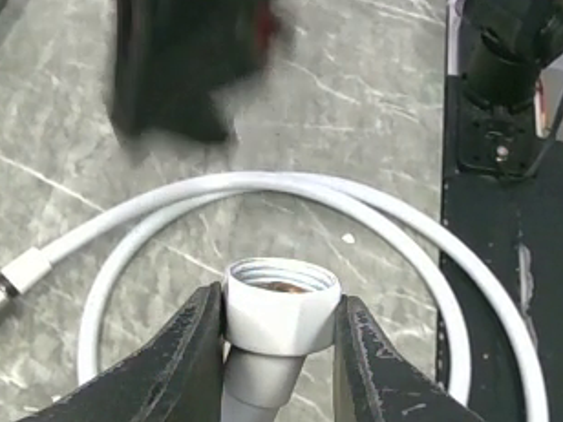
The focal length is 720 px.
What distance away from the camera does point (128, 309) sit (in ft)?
1.734

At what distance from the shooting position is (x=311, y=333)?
5.58 inches

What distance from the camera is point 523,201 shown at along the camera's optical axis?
592 mm

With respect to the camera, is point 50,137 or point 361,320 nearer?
point 361,320

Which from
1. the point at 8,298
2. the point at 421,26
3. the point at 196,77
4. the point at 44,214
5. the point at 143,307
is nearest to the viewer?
the point at 196,77

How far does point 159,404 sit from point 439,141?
22.62 inches

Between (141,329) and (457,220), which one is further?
(457,220)

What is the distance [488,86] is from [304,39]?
18.9cm

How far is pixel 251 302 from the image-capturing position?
0.139 metres

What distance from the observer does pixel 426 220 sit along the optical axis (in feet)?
1.857

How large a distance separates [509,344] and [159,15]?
35.5 centimetres

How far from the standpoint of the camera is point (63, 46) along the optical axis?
69.0 cm

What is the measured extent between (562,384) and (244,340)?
422 mm

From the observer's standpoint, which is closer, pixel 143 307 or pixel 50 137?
pixel 143 307

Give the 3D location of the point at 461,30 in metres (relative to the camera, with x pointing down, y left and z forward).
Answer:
(-0.182, -0.182, 0.718)

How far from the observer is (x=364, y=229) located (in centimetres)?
57.7

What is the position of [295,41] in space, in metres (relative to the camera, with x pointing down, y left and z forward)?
(-0.166, -0.014, 0.705)

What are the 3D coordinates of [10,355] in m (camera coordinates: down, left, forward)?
(0.101, 0.189, 0.505)

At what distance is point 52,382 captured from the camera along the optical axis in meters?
0.494

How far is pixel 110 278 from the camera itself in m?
0.538

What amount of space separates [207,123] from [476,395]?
28.1 cm

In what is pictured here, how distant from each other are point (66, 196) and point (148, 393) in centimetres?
52.1

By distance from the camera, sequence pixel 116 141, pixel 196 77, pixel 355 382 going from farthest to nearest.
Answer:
pixel 116 141 > pixel 196 77 > pixel 355 382
